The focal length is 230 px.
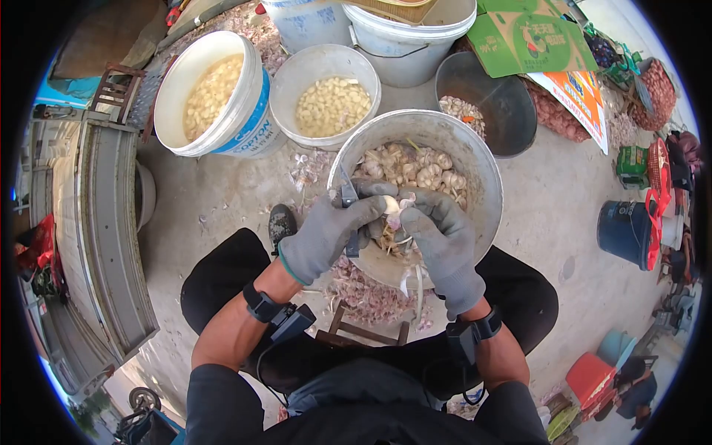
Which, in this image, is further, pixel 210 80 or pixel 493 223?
pixel 210 80

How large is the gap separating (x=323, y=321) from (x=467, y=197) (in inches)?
25.20

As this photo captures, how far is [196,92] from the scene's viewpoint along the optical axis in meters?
0.441

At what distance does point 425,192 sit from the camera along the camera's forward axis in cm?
26.1

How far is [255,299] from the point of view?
0.253 meters

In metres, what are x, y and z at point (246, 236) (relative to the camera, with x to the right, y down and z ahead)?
(-0.277, 0.034, 0.498)

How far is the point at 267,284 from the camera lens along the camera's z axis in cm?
25.7

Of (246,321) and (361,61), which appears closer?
(246,321)

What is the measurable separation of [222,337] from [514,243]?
0.902 m

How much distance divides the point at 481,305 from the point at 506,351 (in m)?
0.099

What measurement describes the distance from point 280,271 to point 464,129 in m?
0.358

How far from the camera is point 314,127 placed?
621 mm

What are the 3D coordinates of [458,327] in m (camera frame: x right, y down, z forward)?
(0.117, 0.128, 0.239)

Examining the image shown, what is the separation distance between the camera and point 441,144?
1.542 ft

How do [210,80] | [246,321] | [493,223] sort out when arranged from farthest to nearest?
[210,80] → [493,223] → [246,321]

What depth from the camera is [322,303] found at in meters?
0.778

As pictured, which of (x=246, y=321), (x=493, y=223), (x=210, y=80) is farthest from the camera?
(x=210, y=80)

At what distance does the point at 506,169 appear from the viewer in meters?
0.674

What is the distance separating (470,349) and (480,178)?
1.056ft

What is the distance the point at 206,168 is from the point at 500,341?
101.5cm

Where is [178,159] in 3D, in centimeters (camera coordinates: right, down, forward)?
(-80.0, -27.1, 72.7)

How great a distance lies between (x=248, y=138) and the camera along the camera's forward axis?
19.52 inches
